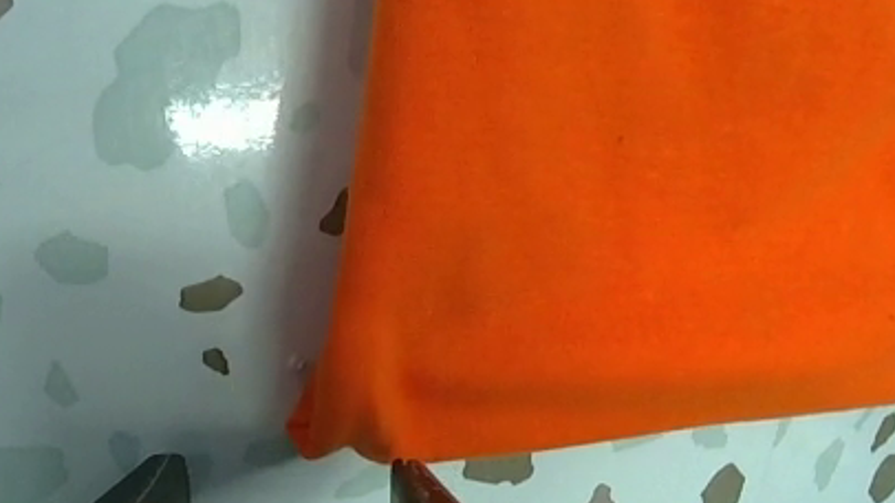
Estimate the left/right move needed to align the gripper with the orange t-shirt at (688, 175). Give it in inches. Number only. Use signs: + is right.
+2.9

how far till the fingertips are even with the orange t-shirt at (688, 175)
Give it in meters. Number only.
0.043

